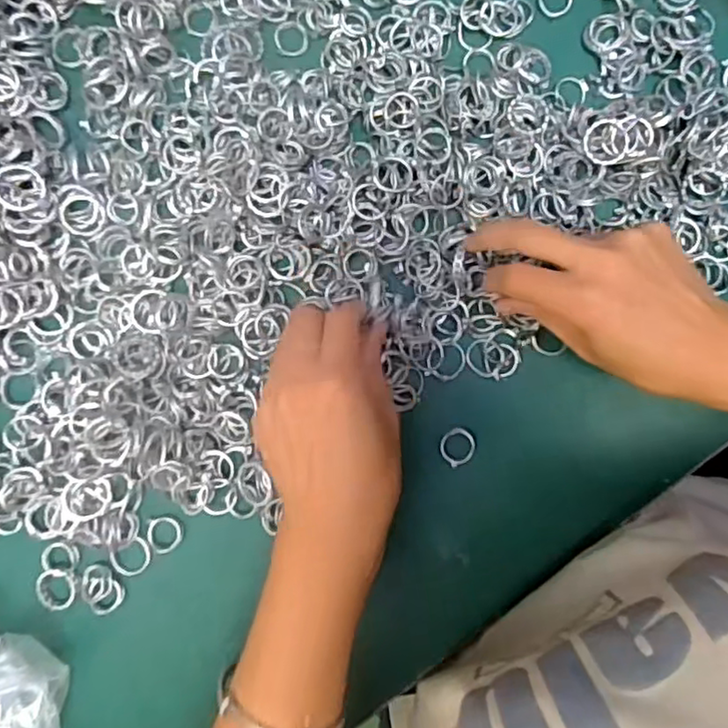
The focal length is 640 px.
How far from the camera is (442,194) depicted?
0.35m

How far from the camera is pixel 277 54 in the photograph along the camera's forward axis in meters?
0.37

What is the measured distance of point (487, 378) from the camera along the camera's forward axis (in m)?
0.36

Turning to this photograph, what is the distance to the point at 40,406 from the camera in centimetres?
38.4

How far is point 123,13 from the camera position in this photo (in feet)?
1.21

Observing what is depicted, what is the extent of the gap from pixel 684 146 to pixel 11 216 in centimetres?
37.8

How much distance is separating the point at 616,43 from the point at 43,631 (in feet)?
1.56

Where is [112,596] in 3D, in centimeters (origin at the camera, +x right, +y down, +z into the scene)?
(-14.1, 13.0, 39.8)

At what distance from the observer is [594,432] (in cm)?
36.3

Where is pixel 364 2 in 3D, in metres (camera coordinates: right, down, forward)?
(0.003, -0.217, 0.362)

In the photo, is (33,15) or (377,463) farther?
(33,15)

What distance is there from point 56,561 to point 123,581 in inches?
1.59

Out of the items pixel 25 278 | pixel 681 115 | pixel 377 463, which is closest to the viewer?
pixel 377 463

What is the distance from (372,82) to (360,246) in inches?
3.85

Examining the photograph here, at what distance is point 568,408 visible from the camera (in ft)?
1.19

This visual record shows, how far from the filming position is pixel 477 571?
1.223 feet

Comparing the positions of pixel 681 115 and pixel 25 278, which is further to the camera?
pixel 25 278

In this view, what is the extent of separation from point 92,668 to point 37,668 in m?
0.03

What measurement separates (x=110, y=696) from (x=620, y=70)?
46.8 centimetres

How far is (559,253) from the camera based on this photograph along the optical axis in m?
0.28

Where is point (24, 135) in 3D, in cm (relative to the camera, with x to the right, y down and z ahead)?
(-19.4, -13.6, 38.1)

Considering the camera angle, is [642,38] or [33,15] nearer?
[642,38]

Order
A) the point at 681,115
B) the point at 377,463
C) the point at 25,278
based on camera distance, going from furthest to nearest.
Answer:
the point at 25,278
the point at 681,115
the point at 377,463
